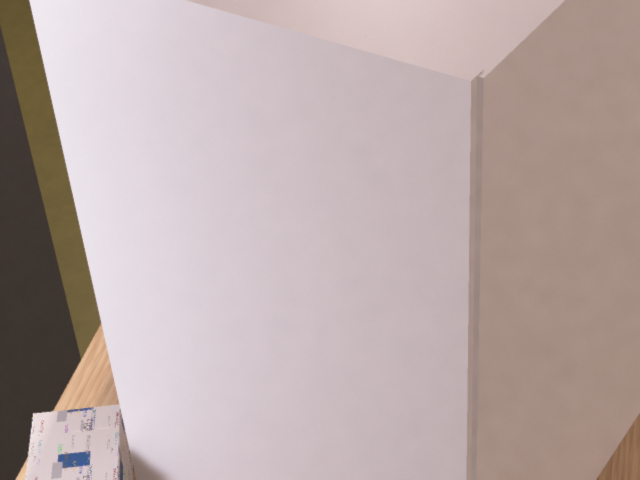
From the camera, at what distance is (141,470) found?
40.03 inches

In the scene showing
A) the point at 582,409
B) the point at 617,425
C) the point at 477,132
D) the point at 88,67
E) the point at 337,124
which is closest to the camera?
the point at 477,132

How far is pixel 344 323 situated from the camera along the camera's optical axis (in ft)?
2.51

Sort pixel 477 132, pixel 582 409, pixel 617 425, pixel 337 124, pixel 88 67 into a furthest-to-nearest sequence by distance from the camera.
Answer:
1. pixel 617 425
2. pixel 582 409
3. pixel 88 67
4. pixel 337 124
5. pixel 477 132

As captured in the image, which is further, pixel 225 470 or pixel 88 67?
pixel 225 470

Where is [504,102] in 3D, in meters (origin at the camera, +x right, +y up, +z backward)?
(0.091, 0.068, -0.642)

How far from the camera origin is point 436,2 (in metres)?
0.67

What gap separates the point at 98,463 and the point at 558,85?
489 mm

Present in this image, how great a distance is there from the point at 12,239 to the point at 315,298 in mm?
1055

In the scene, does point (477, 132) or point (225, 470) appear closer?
point (477, 132)

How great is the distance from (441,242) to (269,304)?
0.16 metres

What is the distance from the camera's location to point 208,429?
92.4 centimetres

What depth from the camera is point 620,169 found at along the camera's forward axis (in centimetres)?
83.4

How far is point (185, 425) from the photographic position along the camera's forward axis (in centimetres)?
93.9

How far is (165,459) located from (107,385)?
0.619 ft

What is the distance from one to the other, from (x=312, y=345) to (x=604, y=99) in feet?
0.75

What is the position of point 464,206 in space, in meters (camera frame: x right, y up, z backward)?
(0.073, 0.017, -0.657)

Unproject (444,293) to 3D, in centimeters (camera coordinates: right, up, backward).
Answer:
(6.7, -2.9, -70.1)

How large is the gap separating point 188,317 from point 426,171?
259 mm

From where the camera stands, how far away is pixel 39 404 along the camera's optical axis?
1.88 m

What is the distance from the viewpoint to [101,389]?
115.1 cm

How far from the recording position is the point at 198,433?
93.5 cm
